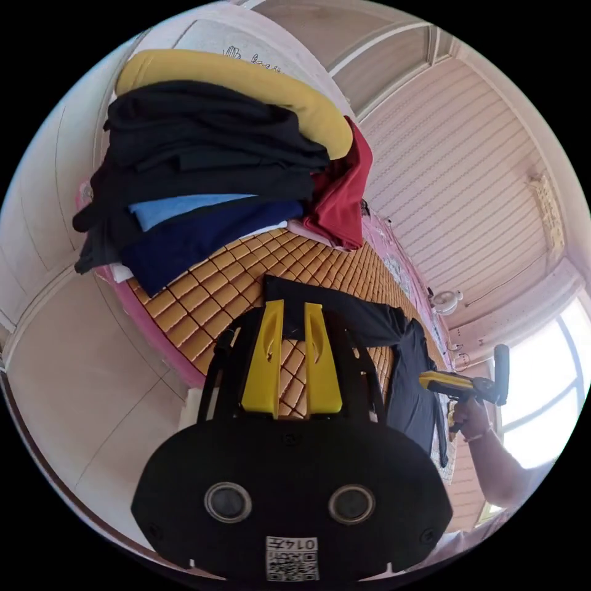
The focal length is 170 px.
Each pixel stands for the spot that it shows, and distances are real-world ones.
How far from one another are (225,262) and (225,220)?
0.213ft

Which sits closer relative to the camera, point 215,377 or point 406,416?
point 215,377

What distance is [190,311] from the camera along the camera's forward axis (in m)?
0.180

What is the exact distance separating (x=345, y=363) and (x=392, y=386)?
1.306 feet

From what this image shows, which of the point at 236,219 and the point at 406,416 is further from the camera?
the point at 406,416

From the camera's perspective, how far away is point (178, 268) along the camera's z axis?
17.4 cm

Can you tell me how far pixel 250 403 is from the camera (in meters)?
0.059

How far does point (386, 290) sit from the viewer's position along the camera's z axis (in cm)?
64.0

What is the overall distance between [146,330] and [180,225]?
122 mm

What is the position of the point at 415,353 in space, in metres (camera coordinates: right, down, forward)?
(0.458, 0.205, 0.570)

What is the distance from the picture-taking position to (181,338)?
16.2 cm

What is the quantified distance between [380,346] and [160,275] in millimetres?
452

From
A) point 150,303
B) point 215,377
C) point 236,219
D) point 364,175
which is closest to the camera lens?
point 215,377

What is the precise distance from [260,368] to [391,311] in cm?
54.8

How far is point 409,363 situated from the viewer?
0.495 metres

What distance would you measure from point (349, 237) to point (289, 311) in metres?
0.246

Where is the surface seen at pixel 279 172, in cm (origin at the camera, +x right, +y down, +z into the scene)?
(-2.3, -15.2, 17.2)

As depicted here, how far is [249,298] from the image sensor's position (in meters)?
0.237

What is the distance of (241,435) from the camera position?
0.045 metres

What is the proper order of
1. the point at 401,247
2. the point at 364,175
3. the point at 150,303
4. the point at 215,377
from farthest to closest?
the point at 401,247 → the point at 364,175 → the point at 150,303 → the point at 215,377

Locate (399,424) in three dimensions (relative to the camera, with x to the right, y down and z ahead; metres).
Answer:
(0.262, 0.321, 0.339)

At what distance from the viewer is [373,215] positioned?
4.118 feet

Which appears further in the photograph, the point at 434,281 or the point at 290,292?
the point at 434,281
